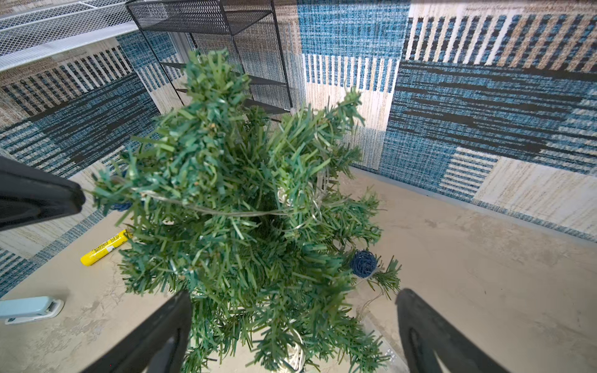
- Which one is more in the foreground, the spot at pixel x=172, y=184 or the spot at pixel x=429, y=283?
- The spot at pixel x=172, y=184.
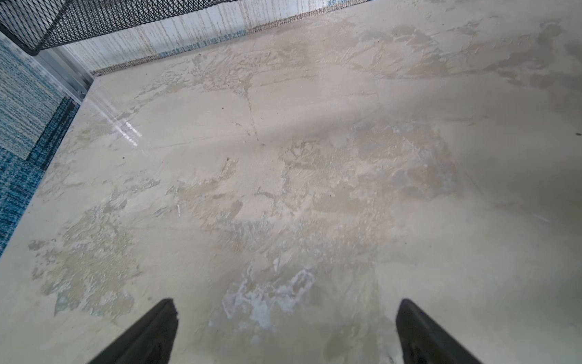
- Which one is more in the foreground, the spot at pixel x=177, y=43 or the spot at pixel x=248, y=219?
- The spot at pixel x=248, y=219.
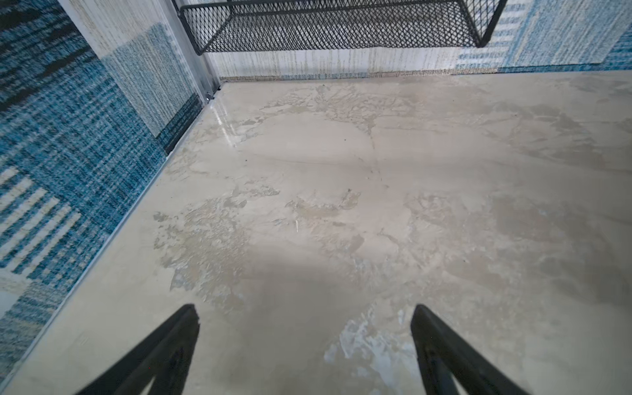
- Which one is more in the foreground, the spot at pixel x=237, y=106 or the spot at pixel x=225, y=213?
- The spot at pixel x=225, y=213.
